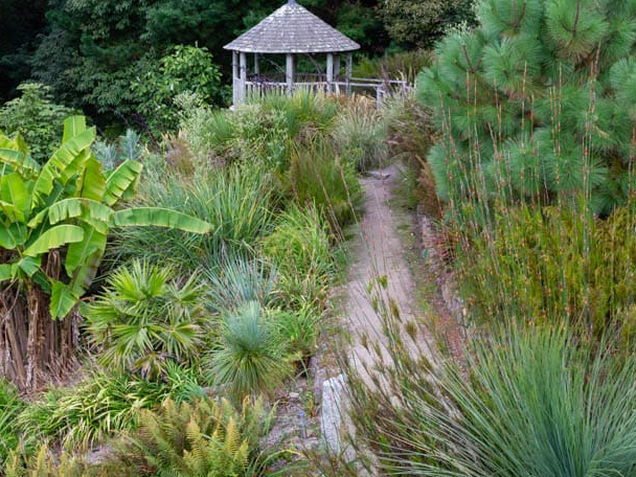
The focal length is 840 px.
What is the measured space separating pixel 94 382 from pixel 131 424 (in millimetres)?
559

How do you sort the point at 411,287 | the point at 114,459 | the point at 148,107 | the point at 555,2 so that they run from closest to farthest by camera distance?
the point at 114,459
the point at 555,2
the point at 411,287
the point at 148,107

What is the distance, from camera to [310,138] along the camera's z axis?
9441 mm

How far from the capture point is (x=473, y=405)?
3.00 m

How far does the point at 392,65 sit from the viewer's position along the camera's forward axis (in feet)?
53.8

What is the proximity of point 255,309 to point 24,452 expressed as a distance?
1634 millimetres

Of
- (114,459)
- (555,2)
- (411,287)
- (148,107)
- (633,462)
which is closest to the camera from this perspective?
(633,462)

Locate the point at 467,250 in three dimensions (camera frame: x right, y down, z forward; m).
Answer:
(0.69, 0.05, 3.88)

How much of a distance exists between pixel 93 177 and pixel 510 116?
3464 mm

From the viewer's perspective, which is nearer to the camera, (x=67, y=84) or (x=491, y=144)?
(x=491, y=144)

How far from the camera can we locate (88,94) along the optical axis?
23036 mm

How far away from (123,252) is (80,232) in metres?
1.07

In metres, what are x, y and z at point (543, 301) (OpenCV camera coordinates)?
(1.00, 0.28, 3.76)

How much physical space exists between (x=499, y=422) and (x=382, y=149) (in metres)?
7.44

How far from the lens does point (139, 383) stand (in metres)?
5.69

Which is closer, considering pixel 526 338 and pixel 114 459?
pixel 526 338

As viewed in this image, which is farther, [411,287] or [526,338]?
[411,287]

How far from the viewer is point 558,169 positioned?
4818 millimetres

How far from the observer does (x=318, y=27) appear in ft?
55.2

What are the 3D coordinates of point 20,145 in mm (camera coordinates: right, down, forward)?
(-2826, -879, 7862)

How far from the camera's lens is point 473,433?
2964 mm

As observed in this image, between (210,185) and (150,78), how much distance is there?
1497 cm

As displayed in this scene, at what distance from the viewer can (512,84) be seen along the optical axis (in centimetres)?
549
